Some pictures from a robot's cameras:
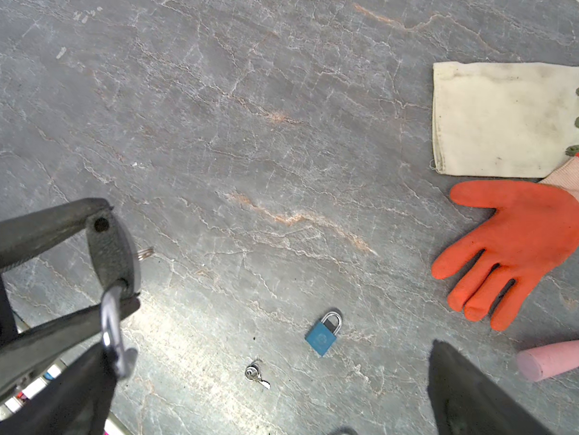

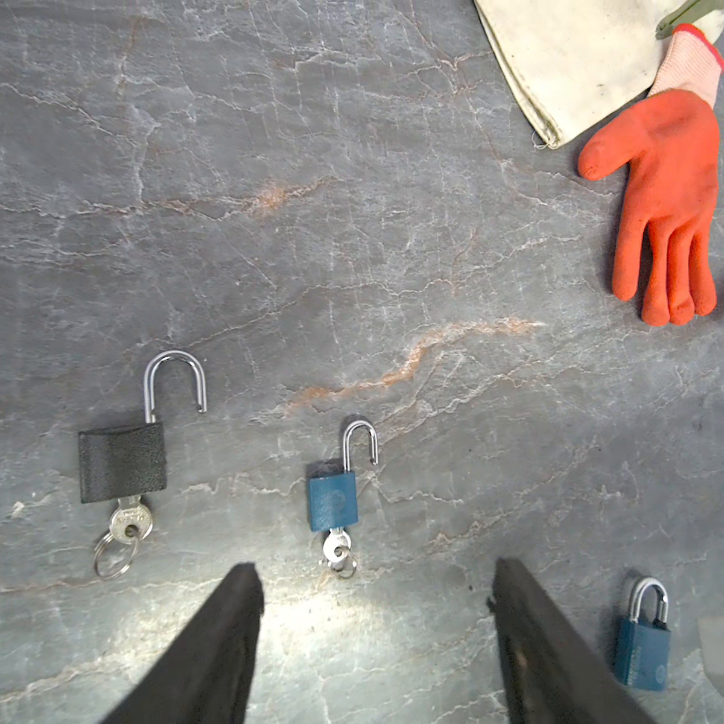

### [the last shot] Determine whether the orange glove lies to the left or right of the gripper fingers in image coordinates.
right

